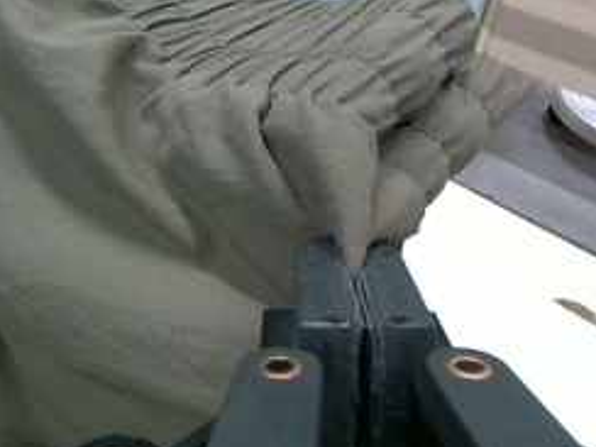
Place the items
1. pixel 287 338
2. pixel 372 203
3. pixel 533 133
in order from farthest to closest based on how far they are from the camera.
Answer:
1. pixel 533 133
2. pixel 372 203
3. pixel 287 338

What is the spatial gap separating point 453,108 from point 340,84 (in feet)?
0.102

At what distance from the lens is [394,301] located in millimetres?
84

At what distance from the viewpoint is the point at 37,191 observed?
14.4cm

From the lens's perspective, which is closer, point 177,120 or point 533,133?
point 177,120

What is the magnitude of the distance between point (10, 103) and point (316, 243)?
97 millimetres

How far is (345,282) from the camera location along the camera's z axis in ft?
0.300

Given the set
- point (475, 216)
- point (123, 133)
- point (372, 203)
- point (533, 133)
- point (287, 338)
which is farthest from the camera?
point (533, 133)

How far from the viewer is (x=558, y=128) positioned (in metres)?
1.785

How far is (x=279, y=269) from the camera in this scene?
123mm

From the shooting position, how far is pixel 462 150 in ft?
0.418

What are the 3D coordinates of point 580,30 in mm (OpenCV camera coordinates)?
(646, -441, 1228)

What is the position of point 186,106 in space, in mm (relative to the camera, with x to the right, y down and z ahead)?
(-26, -27, 124)

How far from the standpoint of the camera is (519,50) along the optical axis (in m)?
1.334

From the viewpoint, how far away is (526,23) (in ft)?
4.249

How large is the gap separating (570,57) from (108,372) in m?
1.403

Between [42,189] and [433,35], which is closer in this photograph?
[433,35]

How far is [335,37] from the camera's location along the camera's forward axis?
127 mm

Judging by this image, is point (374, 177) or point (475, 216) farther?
point (475, 216)

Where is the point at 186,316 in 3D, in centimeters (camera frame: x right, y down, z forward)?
(-2.5, 2.1, 11.8)

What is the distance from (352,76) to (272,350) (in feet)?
0.207

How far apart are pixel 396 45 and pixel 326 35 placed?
2.1 centimetres

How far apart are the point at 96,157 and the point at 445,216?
1.202 ft
